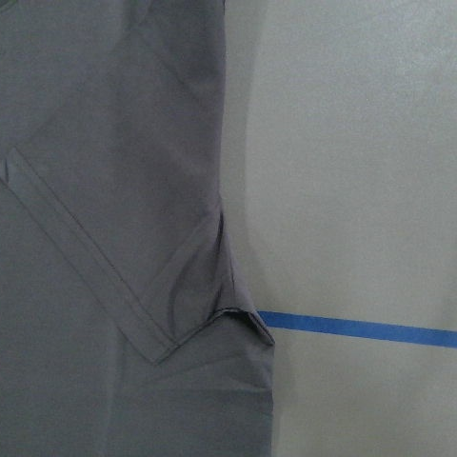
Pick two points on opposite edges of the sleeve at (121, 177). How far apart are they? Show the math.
Real span ≈ 20.1 cm
Edge pixels: (104, 59), (148, 360)
Span in the image = √((148 − 104)² + (360 − 59)²) = 304 px
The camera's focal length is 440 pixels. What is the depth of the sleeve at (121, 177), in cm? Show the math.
Depth = focal length × real span / span in the image = 440 × 20.1 / 304 = 29.1 cm
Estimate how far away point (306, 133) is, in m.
0.27
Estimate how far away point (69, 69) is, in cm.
29.8
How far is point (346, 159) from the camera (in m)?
0.27
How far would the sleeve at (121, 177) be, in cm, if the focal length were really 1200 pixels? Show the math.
Depth = focal length × real span / span in the image = 1200 × 20.1 / 304 = 79.3 cm
